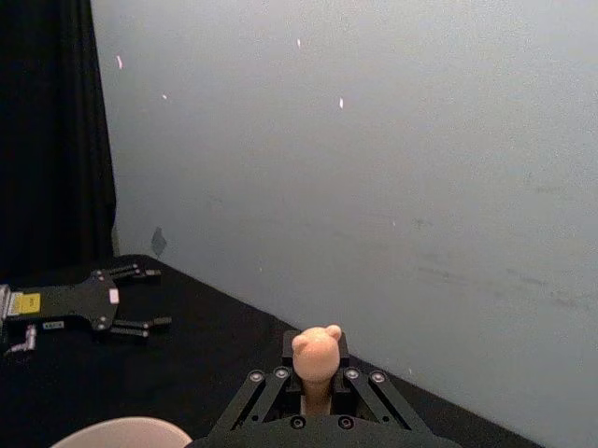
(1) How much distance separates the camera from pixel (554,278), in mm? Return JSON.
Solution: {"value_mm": 374}
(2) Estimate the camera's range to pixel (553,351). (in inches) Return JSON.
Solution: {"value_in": 15.2}
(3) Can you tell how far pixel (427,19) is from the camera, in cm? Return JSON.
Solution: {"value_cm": 40.8}
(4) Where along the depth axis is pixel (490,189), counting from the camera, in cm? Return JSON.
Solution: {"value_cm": 39.9}
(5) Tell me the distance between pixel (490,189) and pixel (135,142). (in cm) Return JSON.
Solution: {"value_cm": 75.5}
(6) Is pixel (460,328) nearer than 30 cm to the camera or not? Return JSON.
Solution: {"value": false}
